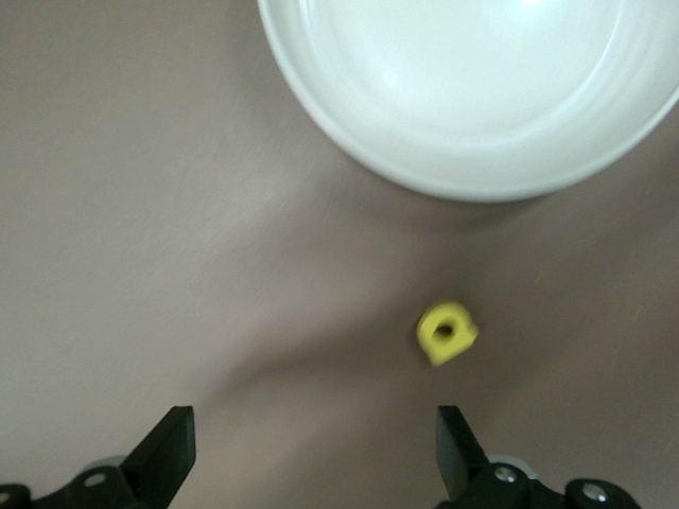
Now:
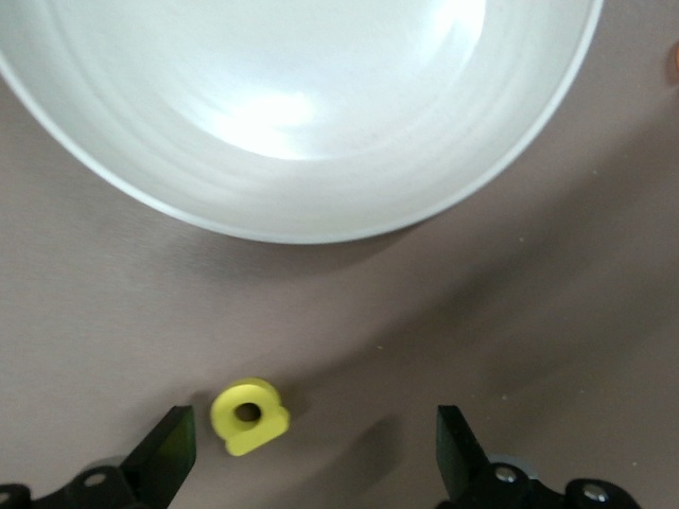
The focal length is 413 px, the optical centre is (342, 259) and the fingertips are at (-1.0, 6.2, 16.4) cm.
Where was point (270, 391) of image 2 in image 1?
[464, 311]
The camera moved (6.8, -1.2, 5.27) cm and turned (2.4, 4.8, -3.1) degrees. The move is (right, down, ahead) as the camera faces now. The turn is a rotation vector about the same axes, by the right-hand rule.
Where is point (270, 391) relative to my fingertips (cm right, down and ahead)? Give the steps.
Same point in image 1: (464, 311)
Lens distortion: small
With the camera's turn undone = (464, 311) rotated by (-2.4, -4.8, 3.1) degrees = (424, 333)
Disparity in x = 424 − 270 = 154 px
Pixels from centre = 424 − 342 = 82 px
Depth = (focal length × move right − pixels from centre × move ahead) ÷ disparity = (413 × 6.8 − 82 × 5.27) ÷ 154 = (2808.4 − 432.14) ÷ 154 = 2376.26 ÷ 154 = 15.4 cm
Right of the camera = (x − centre x) × depth ÷ focal length = (270 − 342) × 15.4 ÷ 413 = -2.7 cm
Down from the camera = (y − centre y) × depth ÷ focal length = (391 − 259) × 15.4 ÷ 413 = 4.9 cm
Offset = (right, down, depth) − fingertips = (-2.7, 4.9, 15.4) − (-1.0, 6.2, 16.4) = (-1.7, -1.3, -1.0) cm
Would closing now pinch that exact spot? maybe
